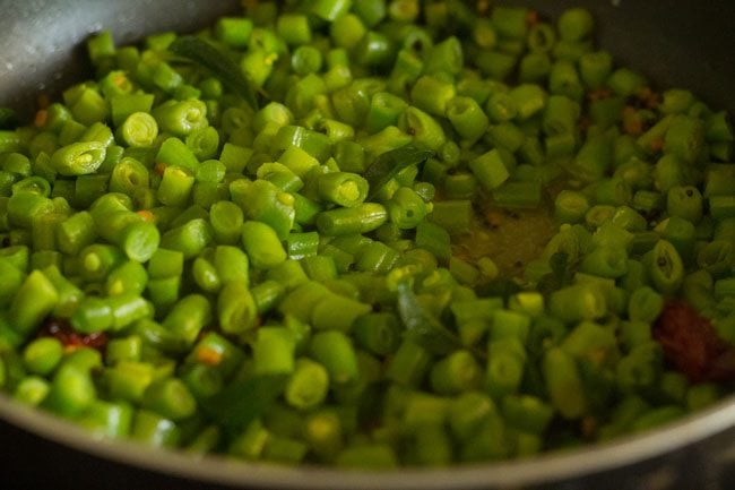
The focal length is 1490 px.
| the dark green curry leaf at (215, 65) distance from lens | 0.433 m |
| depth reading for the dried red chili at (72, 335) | 0.357 m |
